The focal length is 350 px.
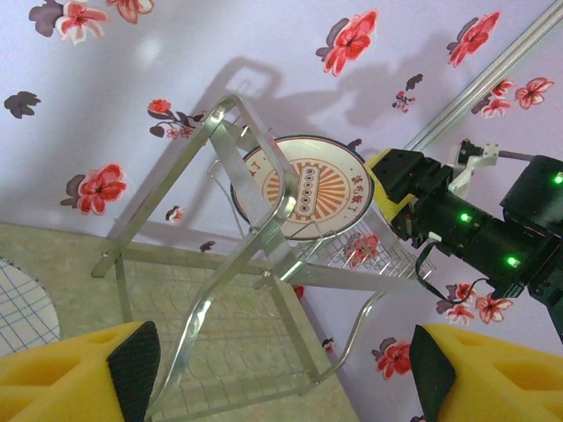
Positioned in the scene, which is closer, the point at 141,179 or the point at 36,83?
the point at 36,83

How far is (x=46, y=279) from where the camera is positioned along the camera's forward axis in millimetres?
532

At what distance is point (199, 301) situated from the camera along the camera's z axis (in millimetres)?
383

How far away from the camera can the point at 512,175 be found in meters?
0.726

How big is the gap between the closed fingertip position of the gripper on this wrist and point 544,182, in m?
0.317

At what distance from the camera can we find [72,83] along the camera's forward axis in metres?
0.453

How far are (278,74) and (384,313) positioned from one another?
1.997 feet

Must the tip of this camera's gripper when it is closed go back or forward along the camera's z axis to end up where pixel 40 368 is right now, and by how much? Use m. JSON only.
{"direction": "back", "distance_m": 0.025}

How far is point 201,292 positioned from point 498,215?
25.73 inches

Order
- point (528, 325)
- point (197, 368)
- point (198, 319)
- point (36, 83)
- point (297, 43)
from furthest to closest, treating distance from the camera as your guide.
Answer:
point (528, 325) > point (197, 368) > point (297, 43) > point (36, 83) > point (198, 319)

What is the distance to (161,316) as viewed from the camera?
0.615 m

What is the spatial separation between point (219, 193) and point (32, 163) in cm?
32.0

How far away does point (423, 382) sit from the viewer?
0.283ft

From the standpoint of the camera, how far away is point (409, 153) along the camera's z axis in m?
0.401

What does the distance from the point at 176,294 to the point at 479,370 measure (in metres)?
0.665

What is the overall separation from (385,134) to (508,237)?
51.3 cm

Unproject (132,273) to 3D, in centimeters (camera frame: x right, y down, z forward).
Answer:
(-26.6, 11.3, 61.3)

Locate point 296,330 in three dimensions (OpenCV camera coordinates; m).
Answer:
(0.032, 0.260, 0.752)

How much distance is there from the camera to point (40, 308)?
0.479 m

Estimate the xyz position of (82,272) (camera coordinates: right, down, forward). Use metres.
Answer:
(-0.337, 0.104, 0.581)

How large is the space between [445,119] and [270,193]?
1.923 ft

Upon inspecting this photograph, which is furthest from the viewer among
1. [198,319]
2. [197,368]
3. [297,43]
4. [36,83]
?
[197,368]

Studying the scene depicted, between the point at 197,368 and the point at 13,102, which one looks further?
the point at 197,368

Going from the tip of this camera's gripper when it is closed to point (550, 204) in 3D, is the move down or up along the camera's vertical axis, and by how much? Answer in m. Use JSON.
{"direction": "up", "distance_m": 0.035}

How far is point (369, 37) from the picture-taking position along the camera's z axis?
59.2 cm

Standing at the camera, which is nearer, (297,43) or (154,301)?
(297,43)

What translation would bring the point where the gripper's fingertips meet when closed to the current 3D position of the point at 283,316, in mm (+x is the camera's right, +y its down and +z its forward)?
(4, 209, 687)
